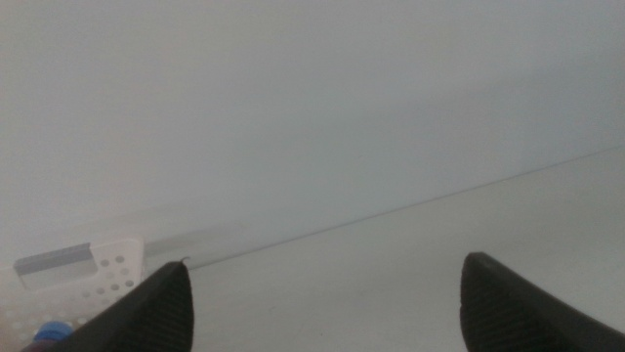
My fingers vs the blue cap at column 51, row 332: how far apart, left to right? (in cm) Compared with the fingertips, the blue cap at column 51, row 332 sits off to the side by 26.8 centimetres left.
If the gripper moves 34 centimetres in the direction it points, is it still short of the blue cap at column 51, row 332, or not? no
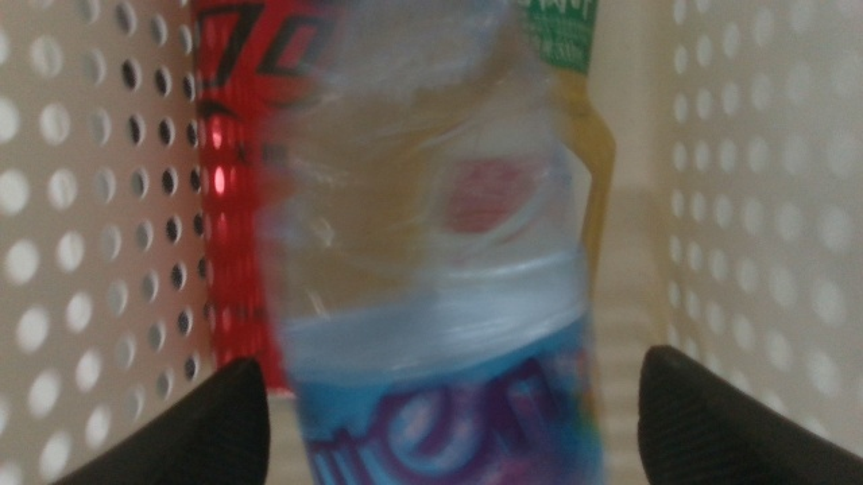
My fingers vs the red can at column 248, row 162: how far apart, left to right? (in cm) Compared with the fingertips, the red can at column 248, row 162 sits off to the side by 6.8 centimetres left.
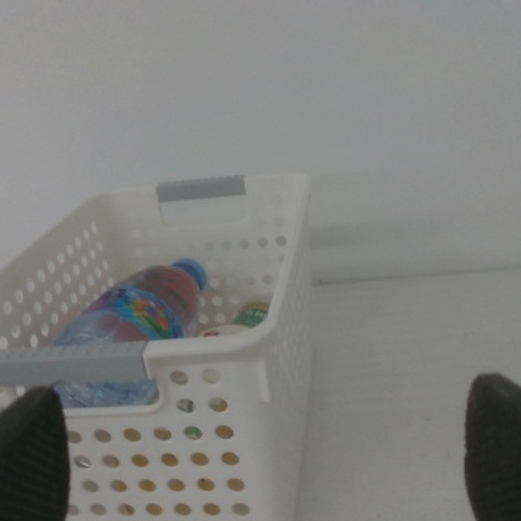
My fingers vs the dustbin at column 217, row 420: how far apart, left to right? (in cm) Compared with the fingertips, the dustbin at column 217, row 420 sits off to the side by 1.6 centimetres left.
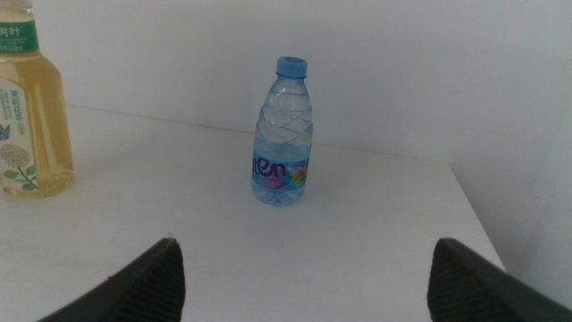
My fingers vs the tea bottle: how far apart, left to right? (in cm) Compared with the fingertips, the tea bottle sits off to the side by 25.0 centimetres left.
